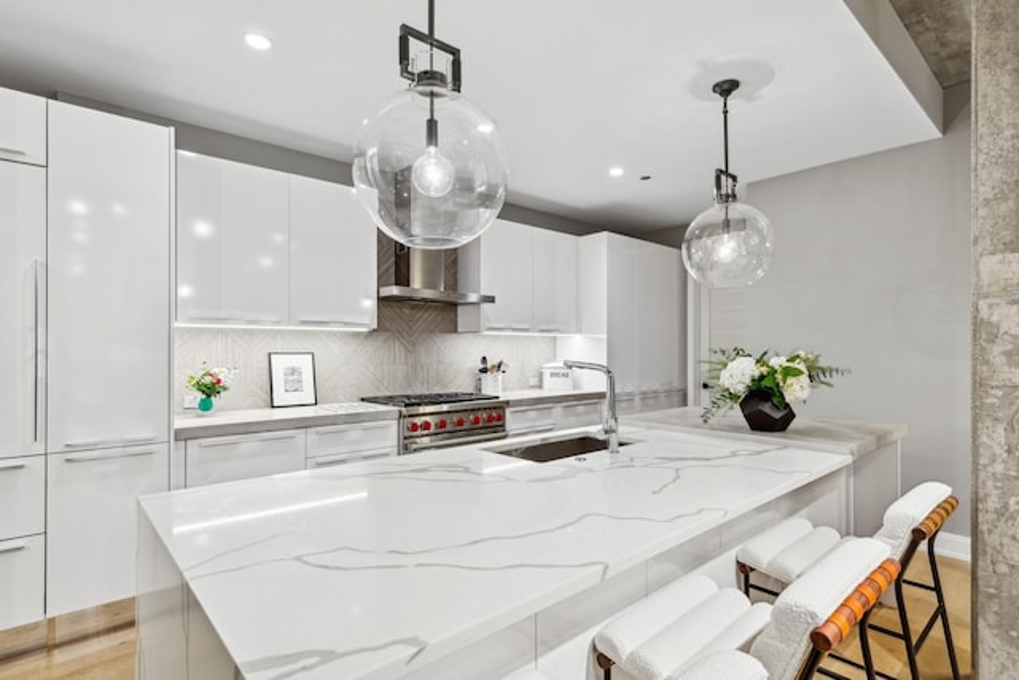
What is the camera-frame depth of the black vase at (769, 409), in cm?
242.0
